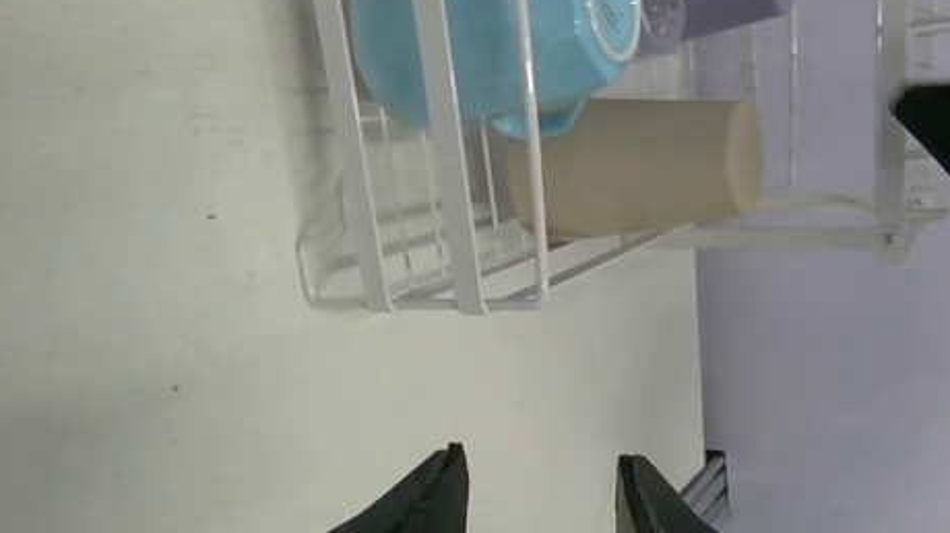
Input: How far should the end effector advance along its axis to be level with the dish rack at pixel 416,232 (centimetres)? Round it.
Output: 28 centimetres
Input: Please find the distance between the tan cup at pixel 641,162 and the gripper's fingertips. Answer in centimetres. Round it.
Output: 32 centimetres
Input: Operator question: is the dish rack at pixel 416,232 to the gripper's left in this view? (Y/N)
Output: Y
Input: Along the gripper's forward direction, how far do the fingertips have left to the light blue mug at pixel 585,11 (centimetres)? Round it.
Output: 23 centimetres
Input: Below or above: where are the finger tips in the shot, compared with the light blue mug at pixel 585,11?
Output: below
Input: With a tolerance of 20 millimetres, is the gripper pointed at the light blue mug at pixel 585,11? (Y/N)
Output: N
